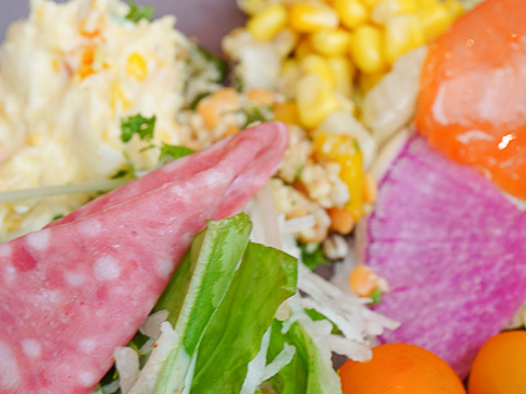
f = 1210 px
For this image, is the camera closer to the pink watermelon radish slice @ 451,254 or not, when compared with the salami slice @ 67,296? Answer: Nope.
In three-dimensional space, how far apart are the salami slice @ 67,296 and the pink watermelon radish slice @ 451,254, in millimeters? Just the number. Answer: 83
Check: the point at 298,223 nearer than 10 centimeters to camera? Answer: Nope.
